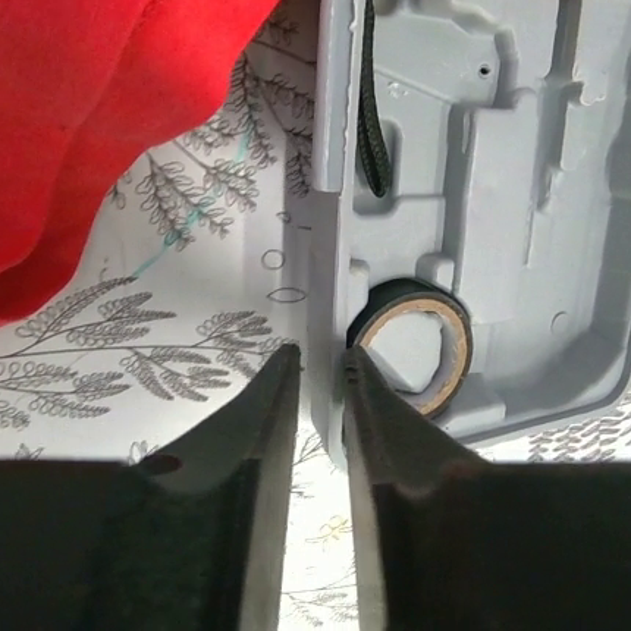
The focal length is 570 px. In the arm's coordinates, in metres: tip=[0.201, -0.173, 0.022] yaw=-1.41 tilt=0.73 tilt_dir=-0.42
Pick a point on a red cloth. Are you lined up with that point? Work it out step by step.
Red cloth: at (30, 55)
Going straight down, the gripper lands at: (315, 355)
Gap right in the picture ≈ -0.058 m
Gap up in the picture ≈ 0.069 m
Picture right, in the arm's axes = (cos(yaw), sin(yaw)) = (cos(-1.41), sin(-1.41)) = (0.160, -0.987)
Picture up, in the arm's axes = (-sin(yaw), cos(yaw)) = (0.987, 0.160)
Move = gap right * picture right + gap up * picture up = -0.058 * (0.160, -0.987) + 0.069 * (0.987, 0.160) = (0.059, 0.068) m
New position = tip + move = (0.201, -0.173) + (0.059, 0.068) = (0.260, -0.105) m
Length of the move = sqrt(0.059^2 + 0.068^2) = 0.090 m
Lined up (within 0.02 m)? 0.090 >= 0.02, so no
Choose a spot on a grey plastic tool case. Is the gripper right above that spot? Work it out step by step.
Grey plastic tool case: at (595, 150)
Going straight down, the gripper lands at: (315, 355)
Gap right in the picture ≈ 0.105 m
Gap up in the picture ≈ 0.051 m
Picture right, in the arm's axes = (cos(yaw), sin(yaw)) = (cos(-1.41), sin(-1.41)) = (0.160, -0.987)
Picture up, in the arm's axes = (-sin(yaw), cos(yaw)) = (0.987, 0.160)
Move = gap right * picture right + gap up * picture up = 0.105 * (0.160, -0.987) + 0.051 * (0.987, 0.160) = (0.067, -0.095) m
New position = tip + move = (0.201, -0.173) + (0.067, -0.095) = (0.268, -0.268) m
Length of the move = sqrt(0.067^2 + (-0.095)^2) = 0.116 m
Lined up (within 0.02 m)? 0.116 >= 0.02, so no
